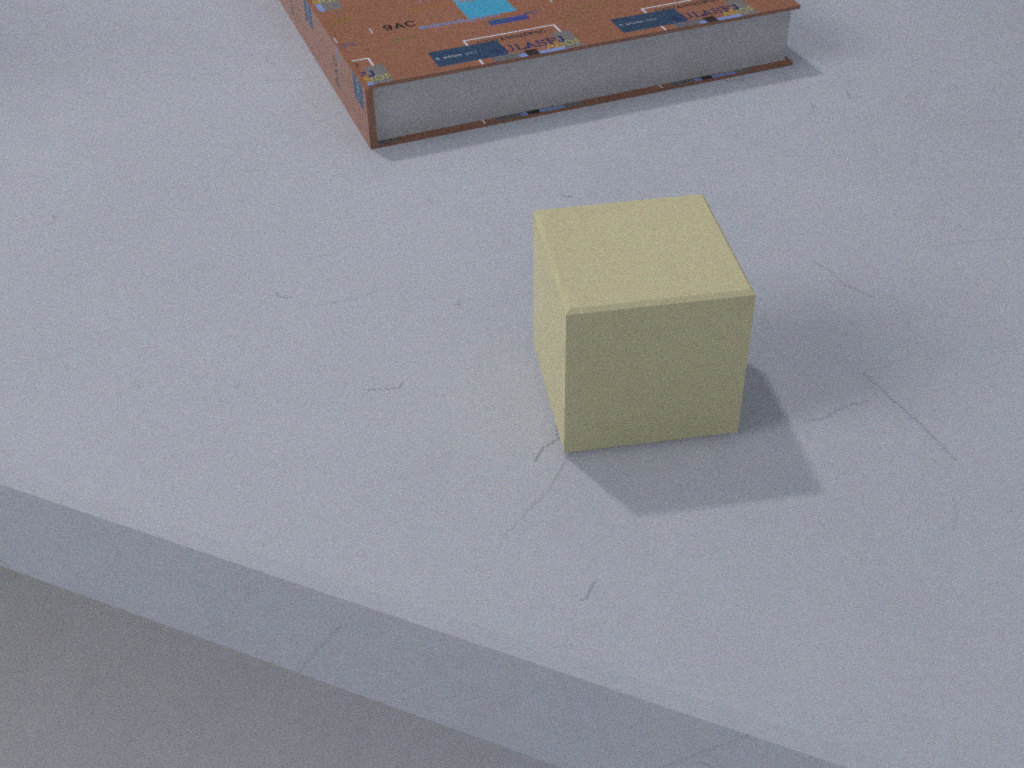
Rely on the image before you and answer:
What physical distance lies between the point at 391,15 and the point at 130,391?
14.5 centimetres

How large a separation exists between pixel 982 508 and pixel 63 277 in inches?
7.76

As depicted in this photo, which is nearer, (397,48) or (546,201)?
(546,201)

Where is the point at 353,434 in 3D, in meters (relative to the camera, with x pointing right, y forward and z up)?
(-0.030, 0.239, -0.010)

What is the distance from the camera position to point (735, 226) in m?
0.292

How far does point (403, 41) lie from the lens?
1.084 feet

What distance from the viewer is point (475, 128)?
1.083ft

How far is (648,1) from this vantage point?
34.8cm

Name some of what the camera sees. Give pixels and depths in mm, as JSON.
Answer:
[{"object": "cube", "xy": [639, 321], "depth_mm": 216}]

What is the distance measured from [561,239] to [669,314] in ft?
0.087

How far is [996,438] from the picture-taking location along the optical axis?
23.5cm

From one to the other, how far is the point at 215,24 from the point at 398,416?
194mm

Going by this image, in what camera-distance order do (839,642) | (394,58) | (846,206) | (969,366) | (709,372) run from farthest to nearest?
(394,58) > (846,206) > (969,366) > (709,372) > (839,642)

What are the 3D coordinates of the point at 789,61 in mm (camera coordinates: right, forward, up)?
(78, 355, 91)

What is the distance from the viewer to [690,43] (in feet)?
1.119

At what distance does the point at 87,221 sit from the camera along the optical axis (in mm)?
298

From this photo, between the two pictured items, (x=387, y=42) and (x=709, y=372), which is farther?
(x=387, y=42)

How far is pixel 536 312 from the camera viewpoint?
24.9cm
